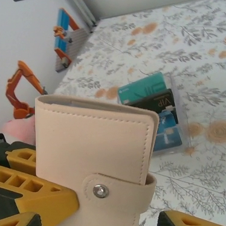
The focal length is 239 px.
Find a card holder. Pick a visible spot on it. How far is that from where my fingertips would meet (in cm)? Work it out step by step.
Where the fingertips would meet: pixel (100, 223), depth ≈ 9.4 cm
Card holder: pixel (95, 155), depth ≈ 14.3 cm
Ahead = object depth − fingertip depth = 14.3 − 9.4 = 4.9 cm
Right of the fingertips ≈ -0.3 cm
Down from the fingertips ≈ -2.3 cm
Straight-line distance = √(ahead² + right² + down²) = √(4.9² + (-0.3)² + (-2.3)²) = 5.4 cm
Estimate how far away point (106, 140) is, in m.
0.14
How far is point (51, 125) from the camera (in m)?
0.14
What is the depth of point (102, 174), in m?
0.15
